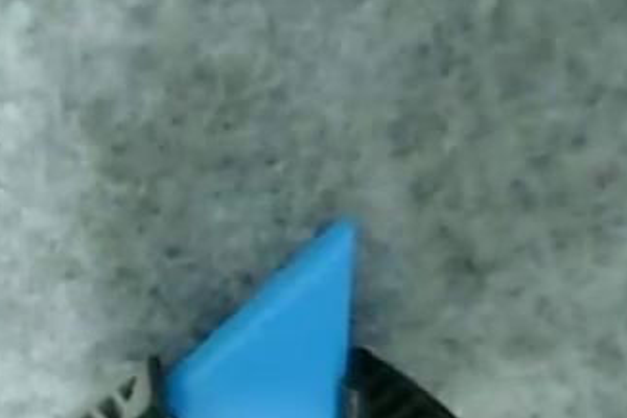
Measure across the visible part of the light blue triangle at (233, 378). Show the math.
Actual size ≈ 2.4 cm
Endpoints: (169, 374), (345, 387)
Apparent size = √((345 − 169)² + (387 − 374)²) = 176 px
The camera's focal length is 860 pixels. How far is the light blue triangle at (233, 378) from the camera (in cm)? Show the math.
Distance = focal length × actual size ÷ apparent size = 860 × 2.4 ÷ 176 = 11.7 cm
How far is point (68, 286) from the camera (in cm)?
12.3
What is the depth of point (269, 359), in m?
0.12
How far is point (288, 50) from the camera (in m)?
0.11
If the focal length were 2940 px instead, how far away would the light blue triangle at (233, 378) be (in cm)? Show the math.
Distance = focal length × actual size ÷ apparent size = 2940 × 2.4 ÷ 176 = 40.1 cm
